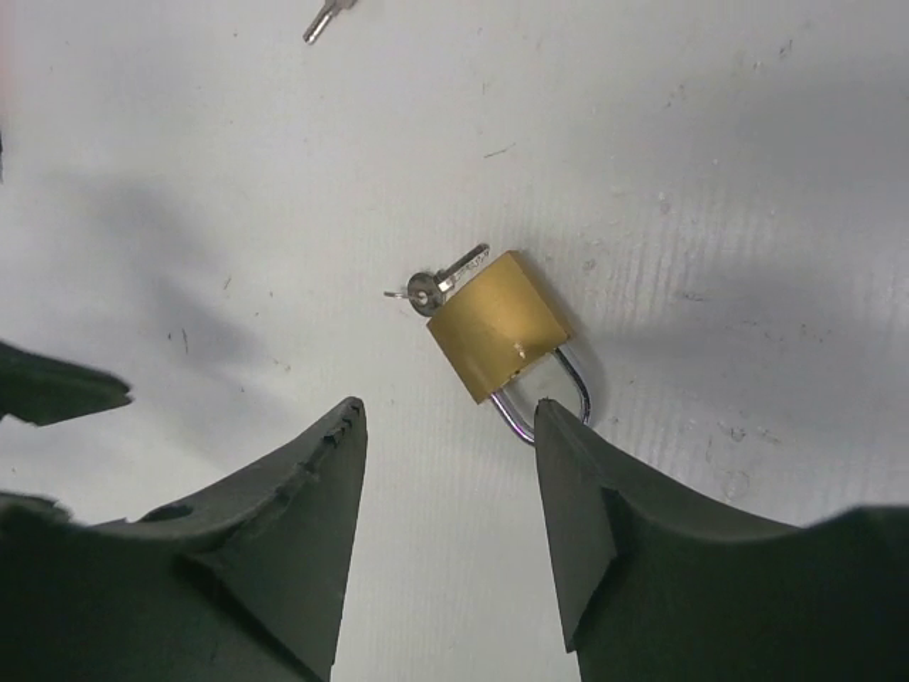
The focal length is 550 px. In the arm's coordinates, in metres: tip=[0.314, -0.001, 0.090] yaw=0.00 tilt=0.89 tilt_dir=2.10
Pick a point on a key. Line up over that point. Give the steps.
Key: pixel (320, 24)
Spot straight below the gripper: (555, 368)
Error right in the image: about -0.115 m
Error up in the image: about 0.146 m
Image right, in the arm's axes = (cos(yaw), sin(yaw)) = (cos(0.00), sin(0.00)) = (1.000, 0.000)
Image up, in the arm's axes = (-sin(yaw), cos(yaw)) = (0.000, 1.000)
Move = error right * image right + error up * image up = -0.115 * (1.000, 0.000) + 0.146 * (0.000, 1.000) = (-0.115, 0.146) m
New position = tip + move = (0.314, -0.001) + (-0.115, 0.146) = (0.199, 0.145) m
Distance to move = sqrt((-0.115)^2 + 0.146^2) = 0.186 m
Lined up before moving (within 0.02 m)? 0.186 >= 0.02, so no
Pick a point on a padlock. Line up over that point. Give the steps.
Padlock: pixel (503, 323)
Spot straight below the gripper: (555, 368)
Error right in the image: about -0.013 m
Error up in the image: about 0.017 m
Image right, in the arm's axes = (cos(yaw), sin(yaw)) = (cos(0.00), sin(0.00)) = (1.000, 0.000)
Image up, in the arm's axes = (-sin(yaw), cos(yaw)) = (0.000, 1.000)
Move = error right * image right + error up * image up = -0.013 * (1.000, 0.000) + 0.017 * (0.000, 1.000) = (-0.013, 0.017) m
New position = tip + move = (0.314, -0.001) + (-0.013, 0.017) = (0.301, 0.016) m
Distance to move = sqrt((-0.013)^2 + 0.017^2) = 0.021 m
Lined up before moving (within 0.02 m)? 0.021 >= 0.02, so no
